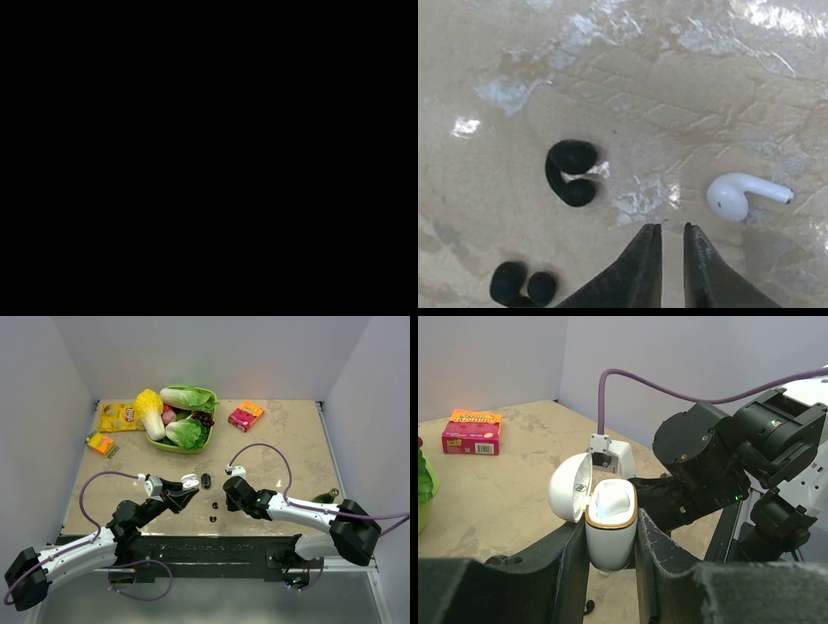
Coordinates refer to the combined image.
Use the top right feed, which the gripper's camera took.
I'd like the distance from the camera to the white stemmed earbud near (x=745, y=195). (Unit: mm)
Somewhere near 180 millimetres.
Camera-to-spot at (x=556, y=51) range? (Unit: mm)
Estimated at 191 millimetres.
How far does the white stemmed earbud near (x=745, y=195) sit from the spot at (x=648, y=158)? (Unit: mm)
It's about 41 millimetres.
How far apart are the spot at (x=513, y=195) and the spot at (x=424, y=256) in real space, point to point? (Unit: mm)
The distance is about 54 millimetres.
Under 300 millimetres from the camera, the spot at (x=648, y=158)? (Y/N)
Y
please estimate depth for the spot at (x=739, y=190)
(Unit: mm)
About 171 millimetres from the camera.
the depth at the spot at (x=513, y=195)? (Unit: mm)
Around 205 millimetres.
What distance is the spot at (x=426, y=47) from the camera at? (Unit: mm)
Around 206 millimetres.
